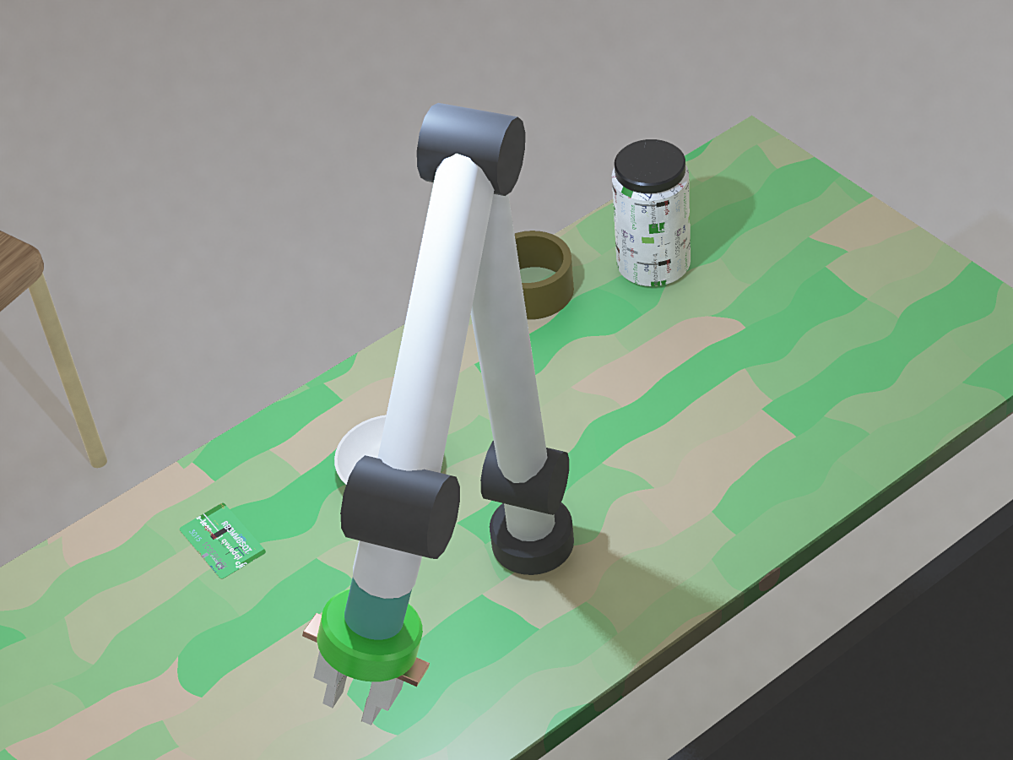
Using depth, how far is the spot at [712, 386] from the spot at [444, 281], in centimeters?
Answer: About 67 cm, straight-line.
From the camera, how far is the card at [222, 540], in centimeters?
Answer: 200 cm from the camera.
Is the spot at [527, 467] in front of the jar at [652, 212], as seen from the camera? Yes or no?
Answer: yes
